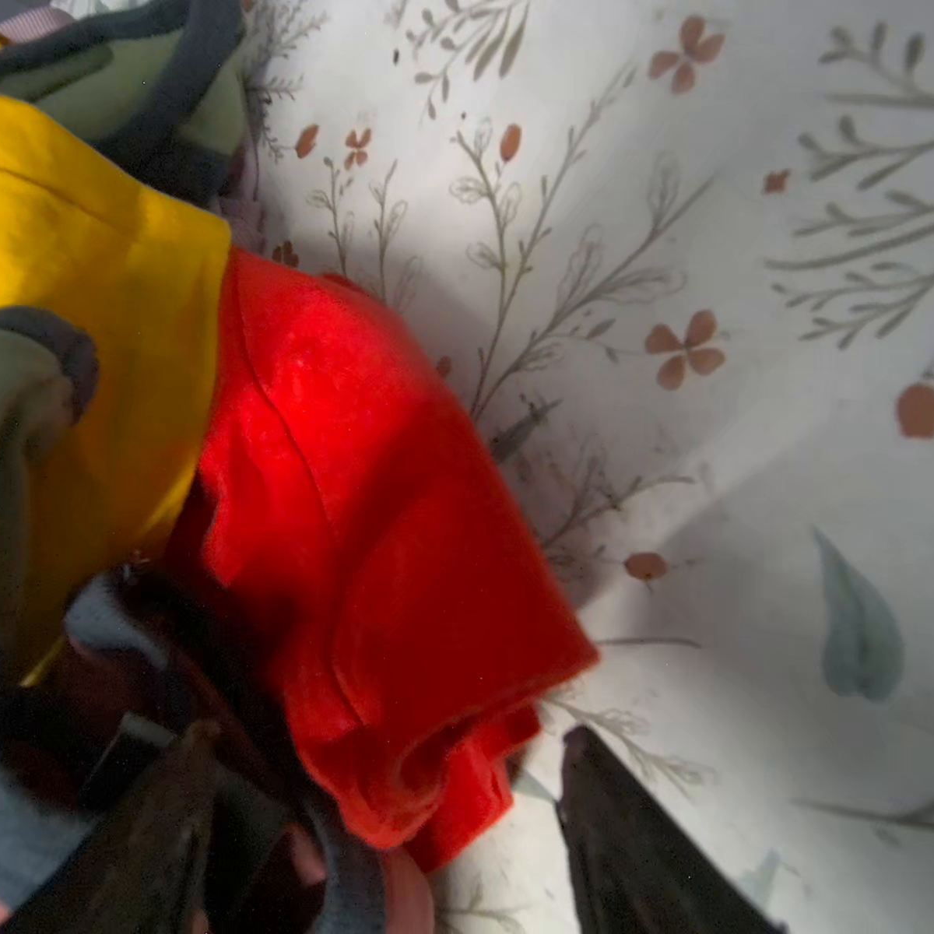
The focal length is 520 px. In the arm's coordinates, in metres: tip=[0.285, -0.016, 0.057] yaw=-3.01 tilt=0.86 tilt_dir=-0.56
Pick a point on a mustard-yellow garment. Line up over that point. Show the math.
Mustard-yellow garment: pixel (55, 226)
Where the gripper would land: (511, 675)
Error right in the image: about -0.073 m
Error up in the image: about 0.101 m
Image right, in the arm's axes = (cos(yaw), sin(yaw)) = (cos(-3.01), sin(-3.01)) = (-0.991, -0.131)
Image up, in the arm's axes = (-sin(yaw), cos(yaw)) = (0.131, -0.991)
Move = error right * image right + error up * image up = -0.073 * (-0.991, -0.131) + 0.101 * (0.131, -0.991) = (0.086, -0.091) m
Goal = tip + move = (0.285, -0.016) + (0.086, -0.091) = (0.371, -0.107) m
Length of the move = sqrt(0.086^2 + (-0.091)^2) = 0.125 m
Lined up to begin with (within 0.02 m)? 0.125 >= 0.02, so no
